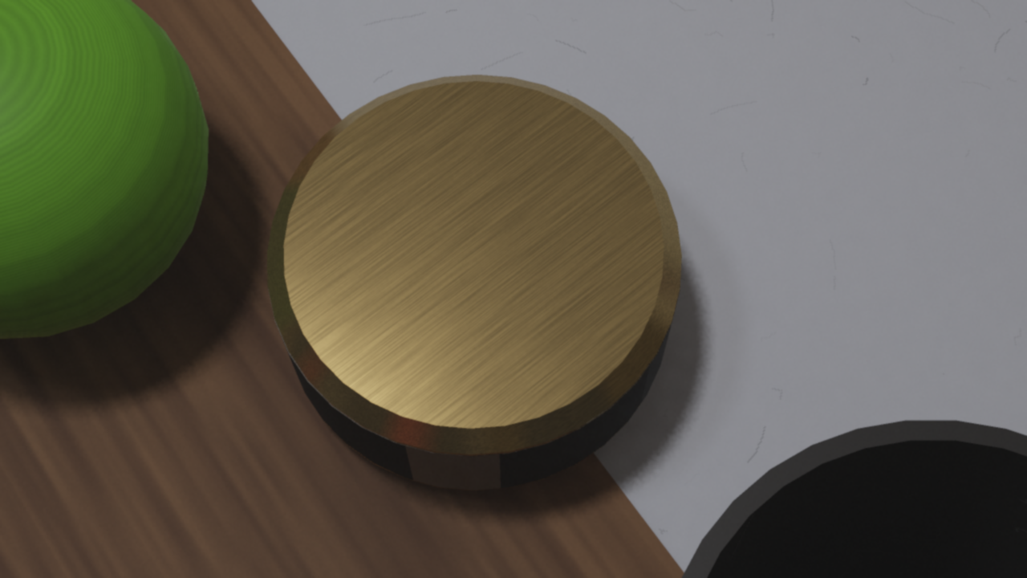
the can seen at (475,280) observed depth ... 29.7 cm
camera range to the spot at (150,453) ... 32.0 cm
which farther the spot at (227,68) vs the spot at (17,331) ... The spot at (227,68)
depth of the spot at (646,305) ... 29.5 cm
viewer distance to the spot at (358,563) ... 31.1 cm
